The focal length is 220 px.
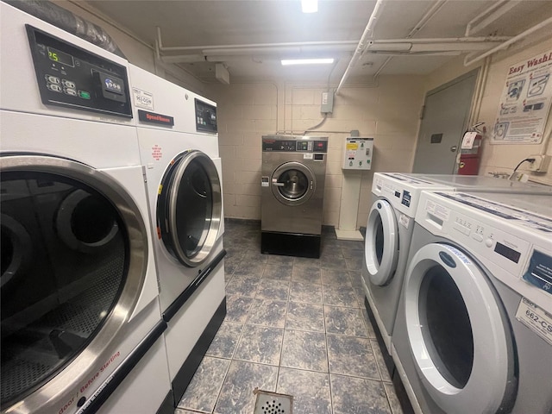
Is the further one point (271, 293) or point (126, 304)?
point (271, 293)

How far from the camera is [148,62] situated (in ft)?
7.06

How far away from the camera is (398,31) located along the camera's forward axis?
5.99 feet

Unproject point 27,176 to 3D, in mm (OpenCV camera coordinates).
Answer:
(-551, -68, 479)

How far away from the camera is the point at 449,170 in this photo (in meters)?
2.28

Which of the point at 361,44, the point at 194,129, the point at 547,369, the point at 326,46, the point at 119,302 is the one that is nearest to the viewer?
the point at 547,369

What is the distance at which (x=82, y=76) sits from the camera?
0.56 m

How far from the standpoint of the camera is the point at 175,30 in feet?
6.23

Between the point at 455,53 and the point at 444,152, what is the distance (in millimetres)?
922

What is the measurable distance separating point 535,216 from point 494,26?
6.41ft

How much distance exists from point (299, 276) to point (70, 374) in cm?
187

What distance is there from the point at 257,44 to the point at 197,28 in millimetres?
522

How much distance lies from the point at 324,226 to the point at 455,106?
2.06 meters

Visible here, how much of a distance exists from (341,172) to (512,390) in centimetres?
283

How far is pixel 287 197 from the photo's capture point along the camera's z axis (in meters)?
2.49

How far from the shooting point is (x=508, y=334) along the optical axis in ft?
1.75

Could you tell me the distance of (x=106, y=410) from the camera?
68cm

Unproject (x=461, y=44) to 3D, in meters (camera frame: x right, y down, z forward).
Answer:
(1.50, -1.31, 1.75)

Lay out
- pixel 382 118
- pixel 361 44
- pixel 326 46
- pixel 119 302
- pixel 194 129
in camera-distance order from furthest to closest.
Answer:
1. pixel 382 118
2. pixel 326 46
3. pixel 361 44
4. pixel 194 129
5. pixel 119 302

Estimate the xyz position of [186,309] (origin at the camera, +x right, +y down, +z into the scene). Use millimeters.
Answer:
(-463, 530, 1122)

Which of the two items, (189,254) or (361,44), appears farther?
(361,44)

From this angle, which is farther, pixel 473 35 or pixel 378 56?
pixel 378 56

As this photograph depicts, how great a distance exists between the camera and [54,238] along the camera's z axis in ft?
1.98
